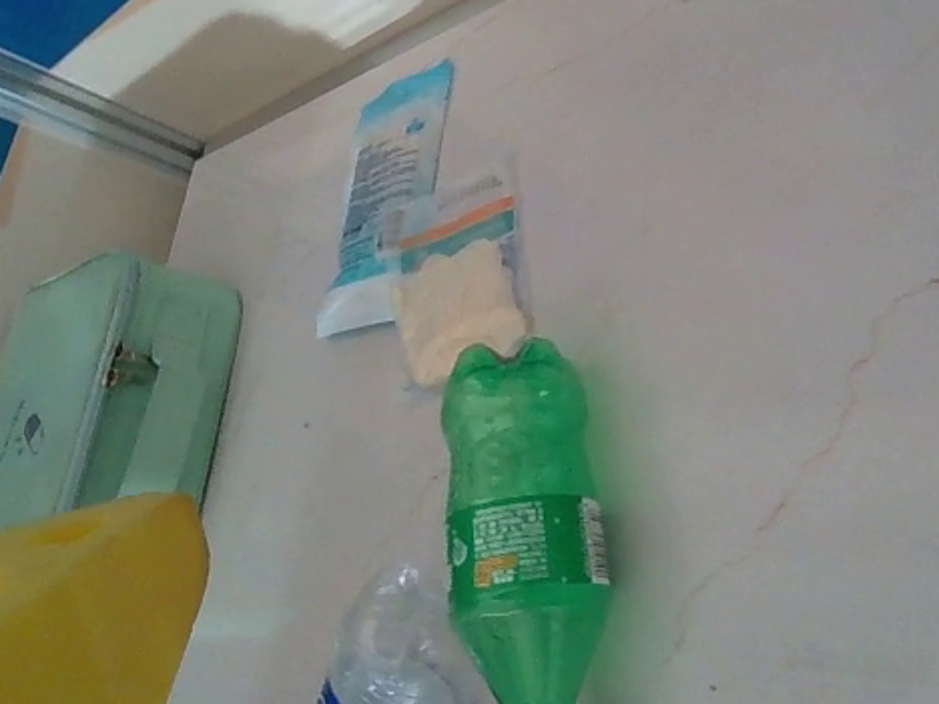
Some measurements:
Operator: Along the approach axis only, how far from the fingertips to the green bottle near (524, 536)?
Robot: 13.6 cm
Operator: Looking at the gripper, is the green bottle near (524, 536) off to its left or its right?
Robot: left
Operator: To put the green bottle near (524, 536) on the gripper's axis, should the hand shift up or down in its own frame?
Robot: down
